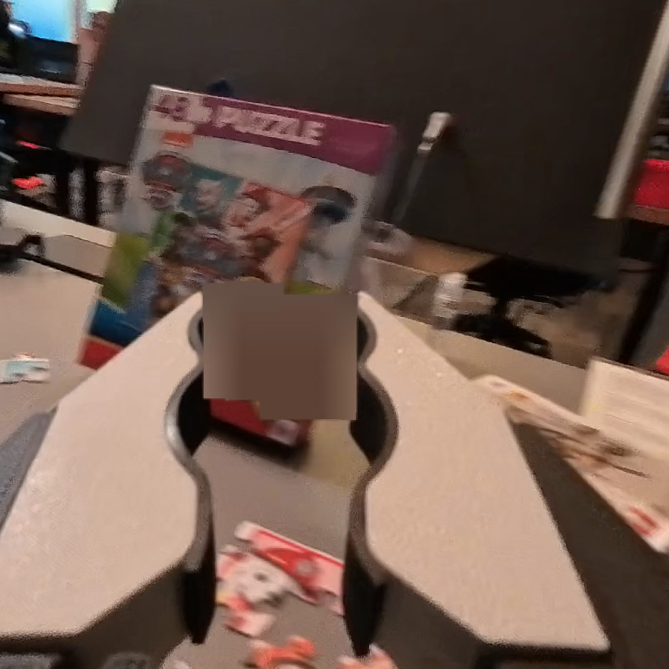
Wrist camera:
- dist the box at pixel x=250, y=205 to the point at x=655, y=209 (m): 1.445
- the point at x=649, y=351 / the point at x=187, y=115 distance (m): 2.204
- the box at pixel x=250, y=205 camera depth (m): 0.399
